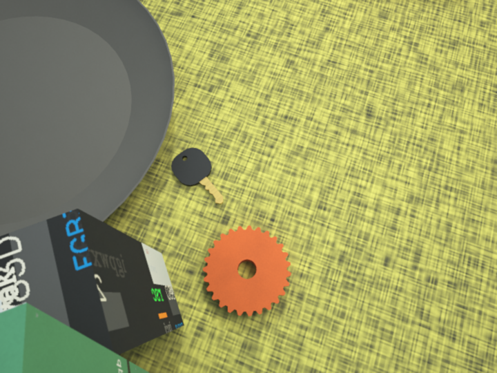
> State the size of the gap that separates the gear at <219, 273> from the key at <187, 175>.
2.1 cm.
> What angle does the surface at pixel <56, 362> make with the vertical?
0°.
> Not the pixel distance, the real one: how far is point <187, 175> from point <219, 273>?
7.6 cm.
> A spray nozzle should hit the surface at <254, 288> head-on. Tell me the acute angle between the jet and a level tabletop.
90°.
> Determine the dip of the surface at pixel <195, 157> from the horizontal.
0°.
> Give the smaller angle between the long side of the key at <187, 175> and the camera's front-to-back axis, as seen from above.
41°.
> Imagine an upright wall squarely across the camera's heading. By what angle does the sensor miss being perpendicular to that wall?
18°.
